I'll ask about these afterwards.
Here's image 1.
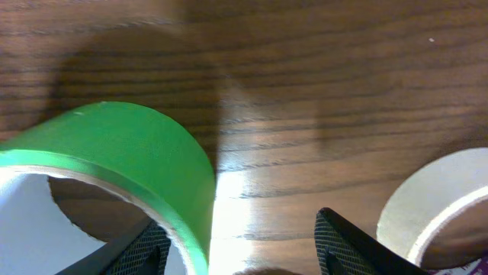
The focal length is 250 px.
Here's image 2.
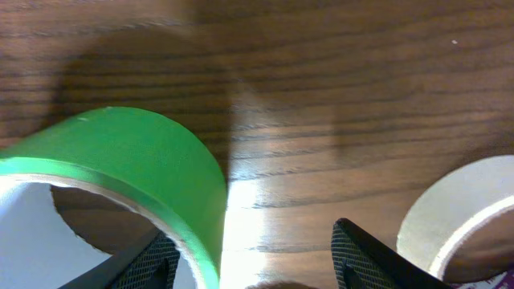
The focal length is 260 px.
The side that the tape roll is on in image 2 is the right.
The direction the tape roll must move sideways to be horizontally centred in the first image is left.
